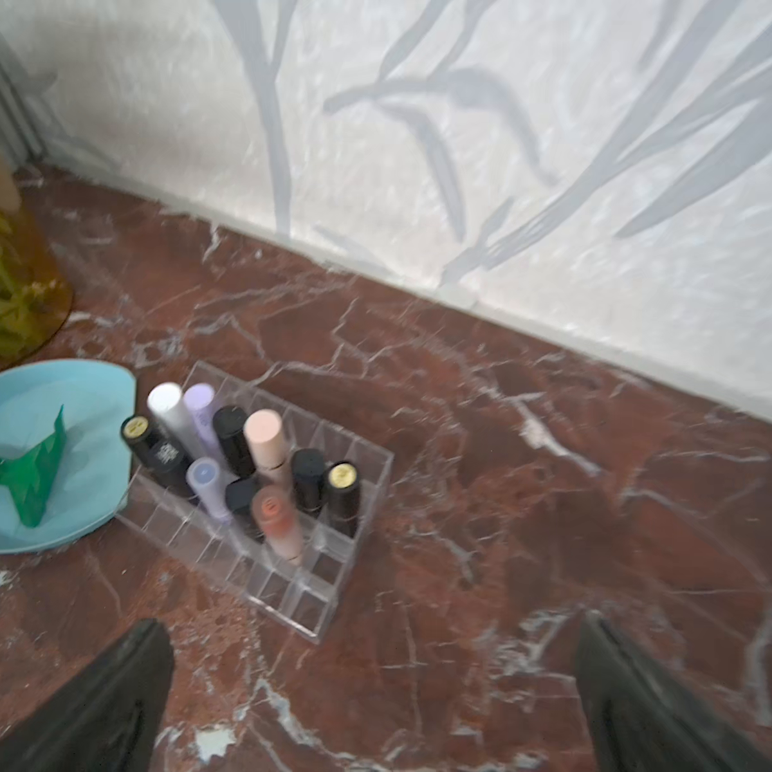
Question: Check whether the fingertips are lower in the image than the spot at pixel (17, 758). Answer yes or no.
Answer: No.

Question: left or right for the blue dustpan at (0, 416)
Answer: My answer: left.

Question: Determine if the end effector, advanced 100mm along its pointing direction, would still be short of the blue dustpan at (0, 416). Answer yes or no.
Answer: yes

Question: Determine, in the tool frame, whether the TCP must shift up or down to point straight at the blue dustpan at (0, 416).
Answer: Shift down.

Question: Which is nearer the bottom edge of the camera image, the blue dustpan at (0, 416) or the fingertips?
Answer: The fingertips are nearer the bottom of the camera image than the blue dustpan at (0, 416).

